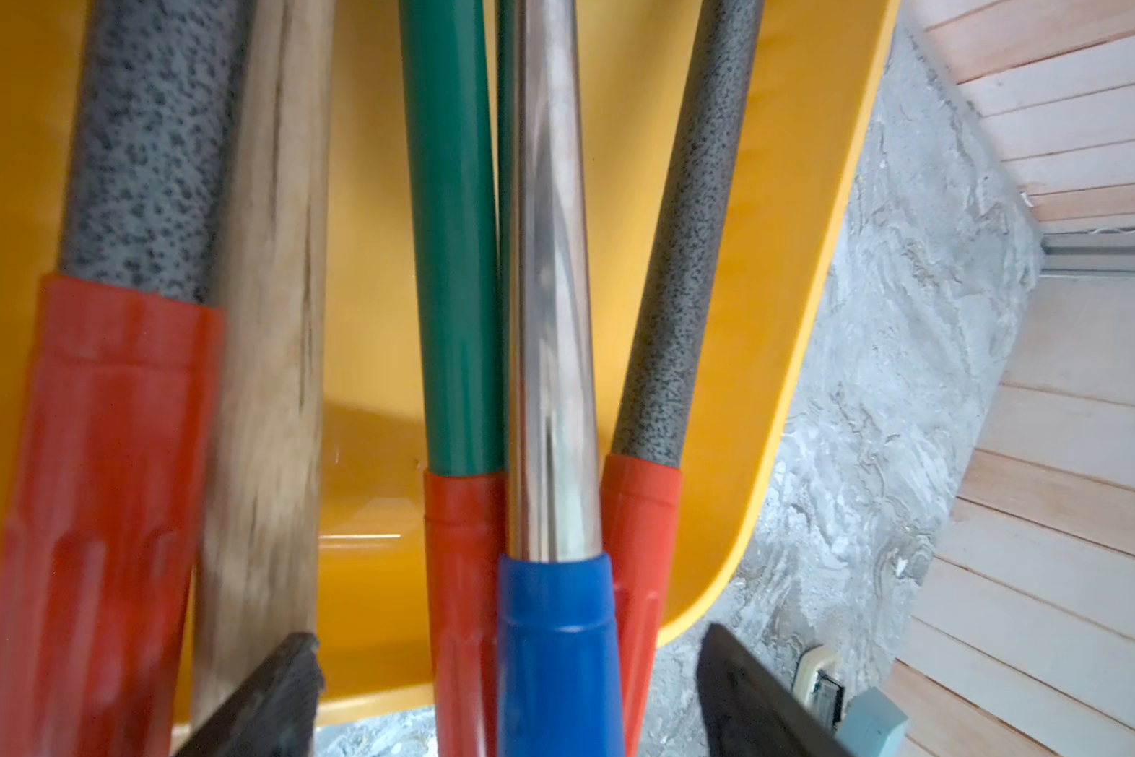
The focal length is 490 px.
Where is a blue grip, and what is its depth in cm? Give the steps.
Pixel: (559, 659)
Edge pixels: (498, 678), (618, 674)
Apparent size = sqrt((618 - 498)**2 + (678 - 674)**2) = 120 px
Actual size ~ 2.5 cm
Distance from the camera = focal length * actual size / apparent size = 490 * 2.5 / 120 = 10.2 cm
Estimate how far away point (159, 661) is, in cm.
8.0
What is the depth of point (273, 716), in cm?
7.6
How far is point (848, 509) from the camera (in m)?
0.383
